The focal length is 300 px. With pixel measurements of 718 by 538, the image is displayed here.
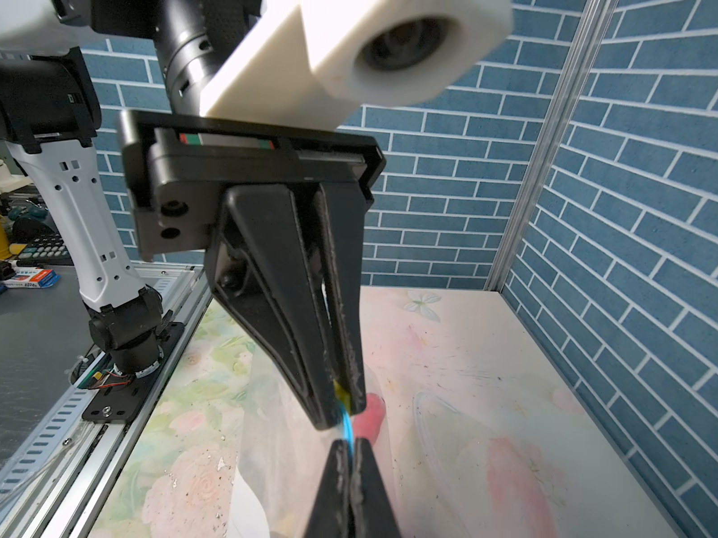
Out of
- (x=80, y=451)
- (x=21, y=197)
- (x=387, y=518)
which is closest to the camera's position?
(x=387, y=518)

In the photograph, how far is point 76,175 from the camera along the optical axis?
1.055 ft

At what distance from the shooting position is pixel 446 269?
32.76 inches

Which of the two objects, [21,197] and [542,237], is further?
[21,197]

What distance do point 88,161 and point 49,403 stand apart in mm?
359

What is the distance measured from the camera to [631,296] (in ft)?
1.641

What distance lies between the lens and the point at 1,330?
53.0 centimetres

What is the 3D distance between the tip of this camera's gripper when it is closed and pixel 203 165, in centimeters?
8.9

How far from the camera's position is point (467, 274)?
33.33 inches

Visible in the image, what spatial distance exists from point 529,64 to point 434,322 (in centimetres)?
51.3

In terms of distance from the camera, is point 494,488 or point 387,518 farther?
point 494,488

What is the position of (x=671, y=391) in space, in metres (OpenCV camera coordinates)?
(0.436, 0.160, 0.436)

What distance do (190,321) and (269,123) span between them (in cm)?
60.7

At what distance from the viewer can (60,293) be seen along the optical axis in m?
0.627

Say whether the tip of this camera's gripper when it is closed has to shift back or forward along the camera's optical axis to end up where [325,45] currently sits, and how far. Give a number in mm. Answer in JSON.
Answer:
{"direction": "back", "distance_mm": 37}

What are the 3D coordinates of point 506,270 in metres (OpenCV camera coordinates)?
(0.383, 0.006, 0.810)

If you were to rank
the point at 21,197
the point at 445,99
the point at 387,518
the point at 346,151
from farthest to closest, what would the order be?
the point at 21,197 > the point at 445,99 > the point at 346,151 > the point at 387,518

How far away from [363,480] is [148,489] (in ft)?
1.450

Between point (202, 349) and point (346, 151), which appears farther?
point (202, 349)

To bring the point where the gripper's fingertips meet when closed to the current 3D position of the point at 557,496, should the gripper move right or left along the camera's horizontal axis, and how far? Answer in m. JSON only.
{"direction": "right", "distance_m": 0.272}

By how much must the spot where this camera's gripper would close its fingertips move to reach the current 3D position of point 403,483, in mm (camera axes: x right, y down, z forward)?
(64, 215, 306)

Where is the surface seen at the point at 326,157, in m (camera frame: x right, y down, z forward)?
(-0.012, -0.038, 0.114)

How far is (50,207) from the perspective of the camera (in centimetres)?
32.0

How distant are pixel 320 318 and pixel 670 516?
0.626 m

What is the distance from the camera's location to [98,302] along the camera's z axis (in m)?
0.386

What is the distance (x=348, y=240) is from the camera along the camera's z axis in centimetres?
11.1

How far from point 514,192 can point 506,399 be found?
17.66 inches
